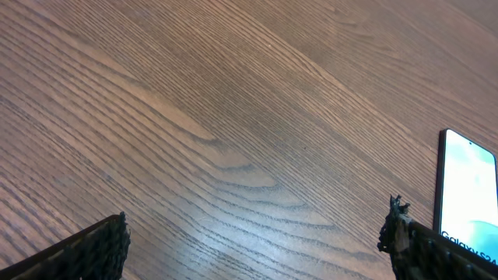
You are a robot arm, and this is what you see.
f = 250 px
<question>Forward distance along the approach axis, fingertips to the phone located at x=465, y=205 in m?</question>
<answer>0.147</answer>
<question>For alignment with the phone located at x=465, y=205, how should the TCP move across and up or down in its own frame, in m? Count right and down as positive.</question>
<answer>+0.239, +0.114</answer>
